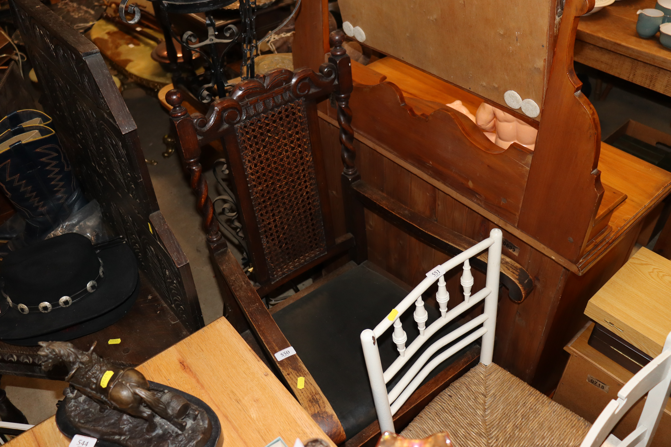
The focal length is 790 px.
<question>How much is the width of the black leather seat seen at column 341, row 342?
Options: 2.2 m | 1.0 m | 0.2 m | 0.5 m</question>
<answer>0.5 m</answer>
<question>Checking: how far is the carved chair top rail from my camera right now?
Options: 5.7 m | 3.3 m | 1.1 m | 1.9 m</question>
<answer>1.9 m</answer>
<question>Depth reading at the wooden chair arm seen at column 441, row 238?
Options: 2.0 m | 1.4 m</question>
<answer>2.0 m</answer>
<question>how big is the caned chair back panel seen at column 278, row 169 lengthwise
Options: 1.2 m | 0.3 m | 0.5 m | 0.8 m</question>
<answer>0.5 m</answer>
<question>Estimate how far from the lens the black leather seat seen at column 341, row 342 is.
Options: 3.0 m | 4.5 m | 2.0 m</question>
<answer>2.0 m</answer>
<question>Is the wooden chair arm seen at column 441, row 238 more than 0.073 m wide, edge to edge?
Options: No | Yes</question>
<answer>No</answer>
